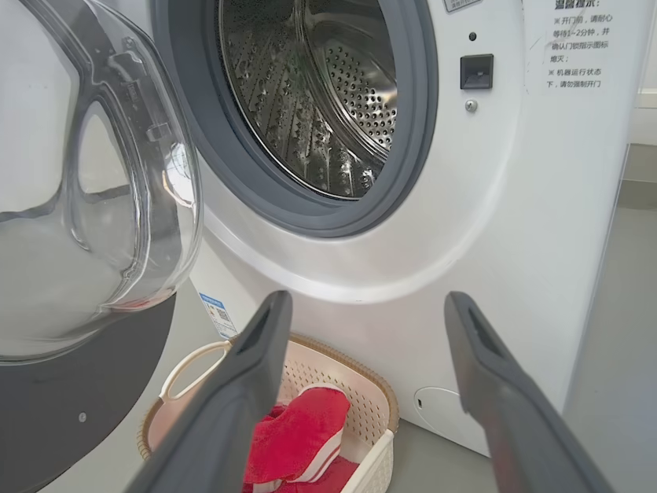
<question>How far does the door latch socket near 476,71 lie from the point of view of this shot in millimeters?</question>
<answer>It's about 242 mm away.</answer>
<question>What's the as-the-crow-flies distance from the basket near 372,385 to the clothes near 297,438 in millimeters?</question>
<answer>Somewhere around 100 mm.</answer>
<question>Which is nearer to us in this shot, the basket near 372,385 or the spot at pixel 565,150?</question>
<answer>The spot at pixel 565,150 is nearer the lens.</answer>
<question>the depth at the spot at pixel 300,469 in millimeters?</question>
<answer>Looks like 385 mm.</answer>
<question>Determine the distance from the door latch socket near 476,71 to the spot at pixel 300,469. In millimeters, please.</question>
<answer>approx 384 mm</answer>
